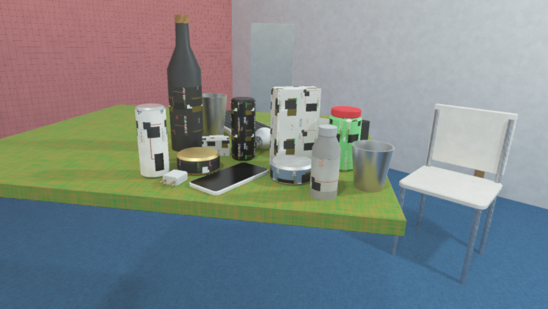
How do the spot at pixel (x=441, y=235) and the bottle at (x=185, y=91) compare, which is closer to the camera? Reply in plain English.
Between the spot at pixel (x=441, y=235) and the bottle at (x=185, y=91), the one more in the foreground is the bottle at (x=185, y=91).
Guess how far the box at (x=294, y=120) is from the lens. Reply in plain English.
The box at (x=294, y=120) lies at roughly 705 millimetres from the camera.
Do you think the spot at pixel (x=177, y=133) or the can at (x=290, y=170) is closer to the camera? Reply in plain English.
Of the spot at pixel (x=177, y=133) and the can at (x=290, y=170), the shallower in depth is the can at (x=290, y=170).
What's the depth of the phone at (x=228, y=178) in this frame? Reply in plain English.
The z-distance from the camera to the phone at (x=228, y=178) is 656 millimetres.
